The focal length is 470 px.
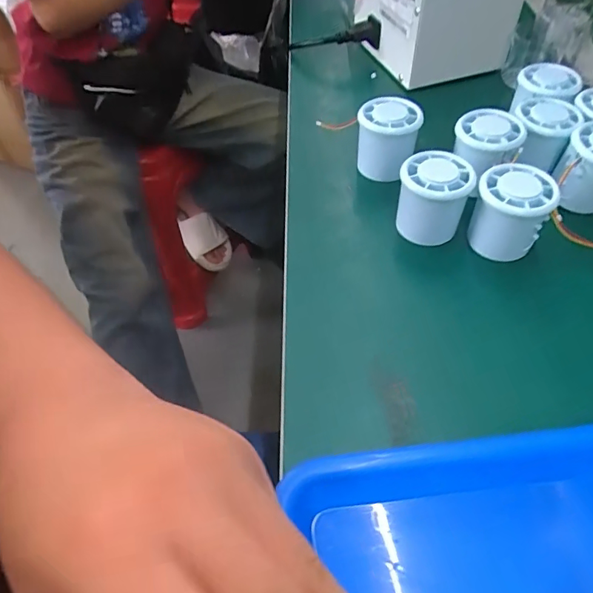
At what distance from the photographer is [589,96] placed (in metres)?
0.434

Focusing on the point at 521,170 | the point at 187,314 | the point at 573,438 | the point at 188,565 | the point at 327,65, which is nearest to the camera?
the point at 188,565

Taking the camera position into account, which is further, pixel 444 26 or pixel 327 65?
pixel 327 65

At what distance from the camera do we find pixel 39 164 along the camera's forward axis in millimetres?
841

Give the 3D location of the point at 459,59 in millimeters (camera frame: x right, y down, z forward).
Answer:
(187, -272, 543)

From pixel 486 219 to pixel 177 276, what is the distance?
2.827 feet

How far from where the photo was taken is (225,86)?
0.921 metres

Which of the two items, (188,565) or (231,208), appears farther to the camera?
(231,208)

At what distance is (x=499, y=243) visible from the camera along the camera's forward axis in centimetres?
37.5

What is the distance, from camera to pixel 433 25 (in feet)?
1.653

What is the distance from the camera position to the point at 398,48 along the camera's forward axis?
554mm

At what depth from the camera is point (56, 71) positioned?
0.754 meters

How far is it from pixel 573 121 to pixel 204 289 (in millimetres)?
934

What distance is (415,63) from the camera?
0.535m

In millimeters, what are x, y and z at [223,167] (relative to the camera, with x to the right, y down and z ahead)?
(-147, -259, 953)

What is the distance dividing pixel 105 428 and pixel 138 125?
0.817 meters

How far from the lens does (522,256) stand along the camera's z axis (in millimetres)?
386

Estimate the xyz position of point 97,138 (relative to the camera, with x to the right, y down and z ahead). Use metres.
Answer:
(-0.350, -0.279, 0.836)

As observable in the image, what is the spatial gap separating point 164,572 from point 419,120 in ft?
1.335

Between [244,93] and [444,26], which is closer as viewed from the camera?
[444,26]

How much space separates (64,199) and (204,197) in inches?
11.84

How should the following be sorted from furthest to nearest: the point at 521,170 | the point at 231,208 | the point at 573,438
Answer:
the point at 231,208, the point at 521,170, the point at 573,438

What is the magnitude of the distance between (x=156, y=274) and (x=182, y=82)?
1.224 ft
